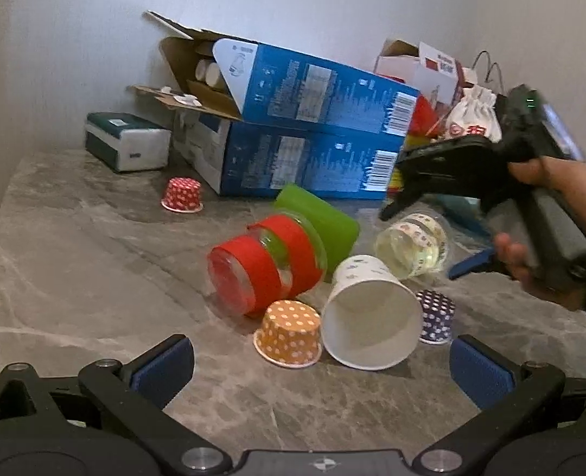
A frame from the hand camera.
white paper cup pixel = 369,317
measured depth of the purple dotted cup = 32.5 centimetres
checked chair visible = no
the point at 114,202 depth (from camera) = 45.3 centimetres
